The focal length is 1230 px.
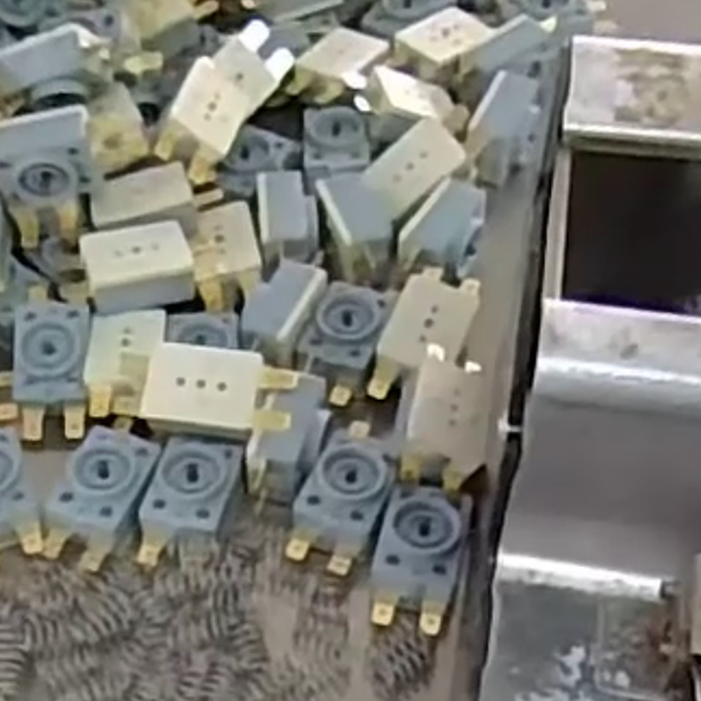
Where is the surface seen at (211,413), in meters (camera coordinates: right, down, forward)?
(-0.045, 0.020, 0.398)

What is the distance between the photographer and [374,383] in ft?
1.425

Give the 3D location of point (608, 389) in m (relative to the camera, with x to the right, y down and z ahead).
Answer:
(0.054, 0.009, 0.264)

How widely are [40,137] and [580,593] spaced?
255mm

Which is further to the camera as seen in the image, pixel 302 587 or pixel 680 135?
pixel 302 587

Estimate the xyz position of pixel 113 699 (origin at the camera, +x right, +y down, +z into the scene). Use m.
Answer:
(-0.071, 0.104, 0.355)

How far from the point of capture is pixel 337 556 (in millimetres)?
390

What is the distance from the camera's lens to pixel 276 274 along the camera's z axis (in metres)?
0.455

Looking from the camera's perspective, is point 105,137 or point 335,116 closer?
point 105,137

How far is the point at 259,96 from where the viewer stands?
0.510 metres

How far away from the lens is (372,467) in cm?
40.1

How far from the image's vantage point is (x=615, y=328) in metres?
0.269

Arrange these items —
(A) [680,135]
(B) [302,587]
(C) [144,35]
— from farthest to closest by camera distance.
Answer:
(C) [144,35] → (B) [302,587] → (A) [680,135]

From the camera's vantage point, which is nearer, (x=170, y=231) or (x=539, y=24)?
(x=170, y=231)

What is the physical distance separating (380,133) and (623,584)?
25.7 centimetres

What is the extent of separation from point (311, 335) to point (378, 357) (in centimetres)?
2.5

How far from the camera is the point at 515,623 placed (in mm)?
295

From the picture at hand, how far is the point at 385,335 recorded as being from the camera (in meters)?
0.437

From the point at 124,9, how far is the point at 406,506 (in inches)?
9.81

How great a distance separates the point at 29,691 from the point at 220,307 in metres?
0.161

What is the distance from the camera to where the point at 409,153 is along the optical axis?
1.626 ft

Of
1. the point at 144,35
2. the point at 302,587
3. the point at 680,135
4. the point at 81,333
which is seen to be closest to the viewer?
the point at 680,135

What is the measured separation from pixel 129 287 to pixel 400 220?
0.352 feet
